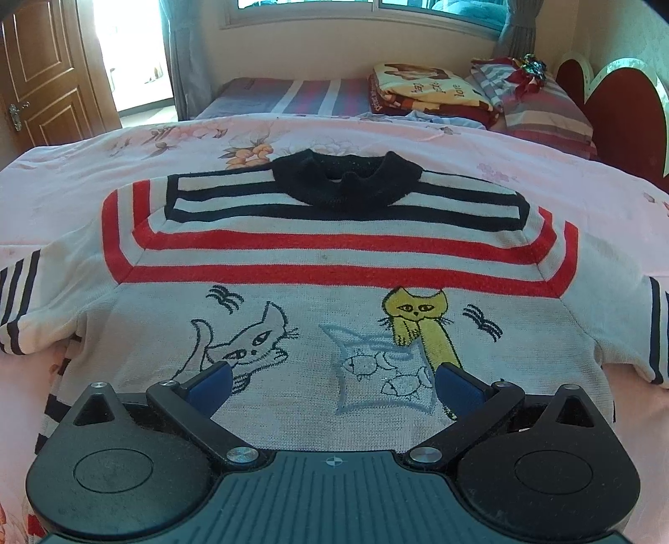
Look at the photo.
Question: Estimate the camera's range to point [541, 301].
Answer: About 0.216 m.

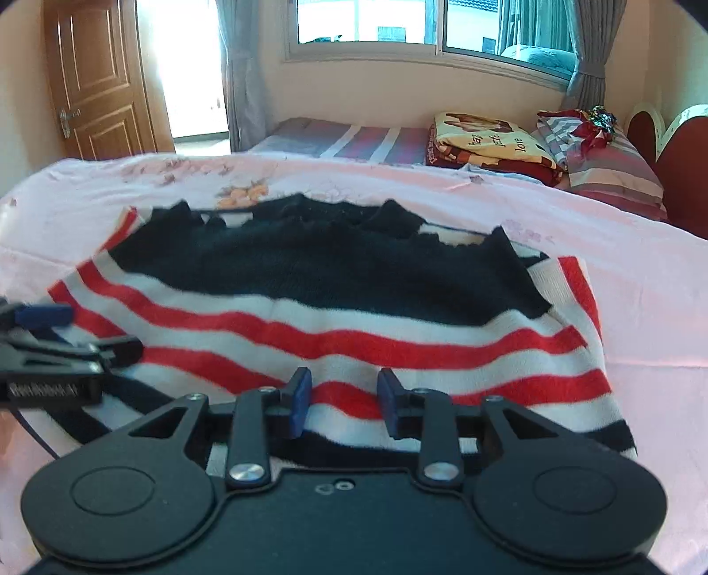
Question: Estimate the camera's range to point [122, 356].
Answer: About 0.166 m.

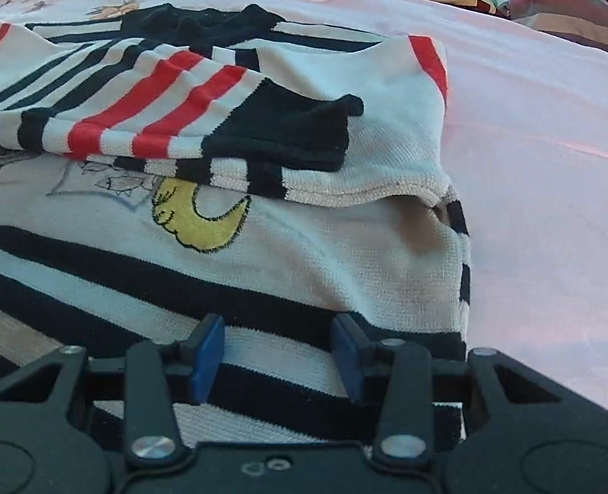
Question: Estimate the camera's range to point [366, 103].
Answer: About 0.253 m.

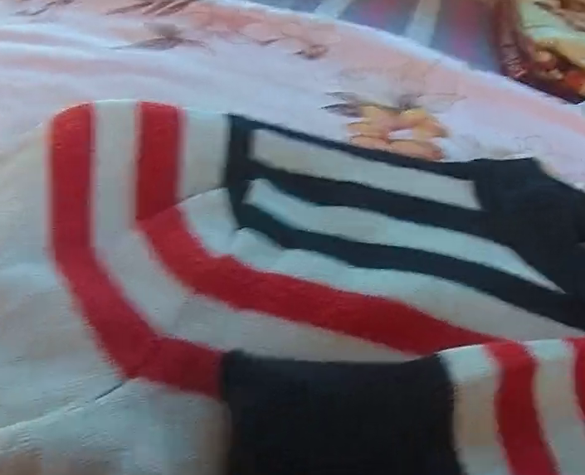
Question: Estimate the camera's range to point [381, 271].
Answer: About 0.240 m.

